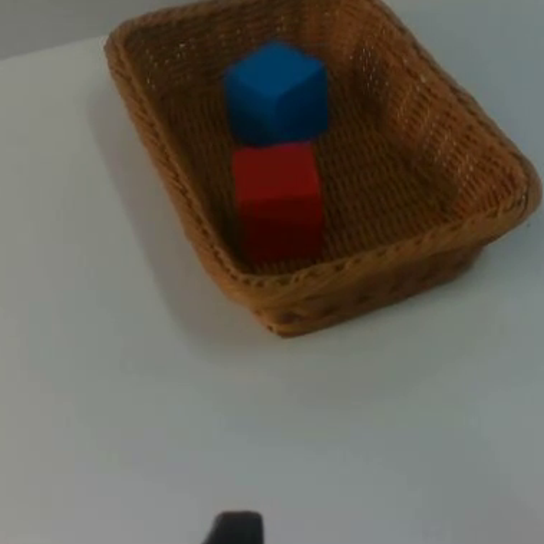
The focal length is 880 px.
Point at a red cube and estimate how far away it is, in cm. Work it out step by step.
Pixel: (277, 201)
Edges: (274, 146), (283, 259)
Size in pixels = sqrt((283 - 274)^2 + (259 - 146)^2) = 113 px
Physical size ≈ 6.8 cm
Depth = focal length * physical size / size in pixels = 880 * 6.8 / 113 = 53.0 cm
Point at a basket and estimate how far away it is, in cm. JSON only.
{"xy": [368, 287], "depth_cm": 49.2}
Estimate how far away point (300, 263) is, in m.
0.540
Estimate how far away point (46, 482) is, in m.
0.460
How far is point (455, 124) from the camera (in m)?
0.549
